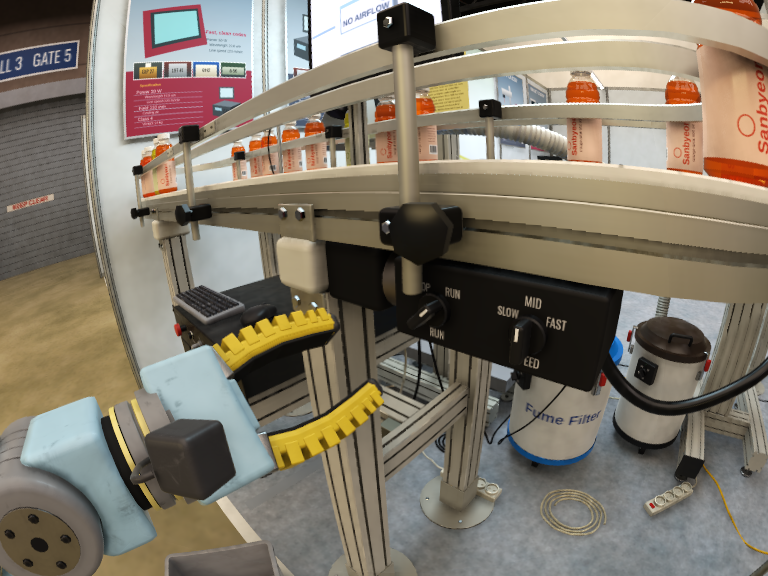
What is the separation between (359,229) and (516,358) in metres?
0.205

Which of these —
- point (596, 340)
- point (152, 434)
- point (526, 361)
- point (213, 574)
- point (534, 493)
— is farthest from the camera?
point (534, 493)

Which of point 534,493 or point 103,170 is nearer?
point 534,493

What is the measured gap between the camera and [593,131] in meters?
0.512

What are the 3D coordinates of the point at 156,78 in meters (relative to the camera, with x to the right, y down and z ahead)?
(-1.124, -1.035, 1.333)

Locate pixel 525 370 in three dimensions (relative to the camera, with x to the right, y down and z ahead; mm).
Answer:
(109, 64, 260)

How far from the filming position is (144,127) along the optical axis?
1366 millimetres

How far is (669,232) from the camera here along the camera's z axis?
17.7 centimetres

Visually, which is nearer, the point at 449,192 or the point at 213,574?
the point at 449,192

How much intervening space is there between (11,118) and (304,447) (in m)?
10.308

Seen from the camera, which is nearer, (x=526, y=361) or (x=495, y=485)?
(x=526, y=361)

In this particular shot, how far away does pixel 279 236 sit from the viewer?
136.6 cm

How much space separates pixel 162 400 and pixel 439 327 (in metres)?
0.225

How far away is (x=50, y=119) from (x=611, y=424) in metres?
10.656

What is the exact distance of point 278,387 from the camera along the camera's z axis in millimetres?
732

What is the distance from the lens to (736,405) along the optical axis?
1122 mm

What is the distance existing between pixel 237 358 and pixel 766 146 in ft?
1.265

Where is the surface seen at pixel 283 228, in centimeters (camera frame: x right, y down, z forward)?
(-13.1, -7.7, 45.5)

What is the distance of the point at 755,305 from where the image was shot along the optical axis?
811 mm

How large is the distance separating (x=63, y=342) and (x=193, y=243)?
1.909 meters

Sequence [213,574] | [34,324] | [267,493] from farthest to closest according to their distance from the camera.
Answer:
[34,324], [267,493], [213,574]

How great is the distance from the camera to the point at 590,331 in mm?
217

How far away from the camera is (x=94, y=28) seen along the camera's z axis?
1.009 metres
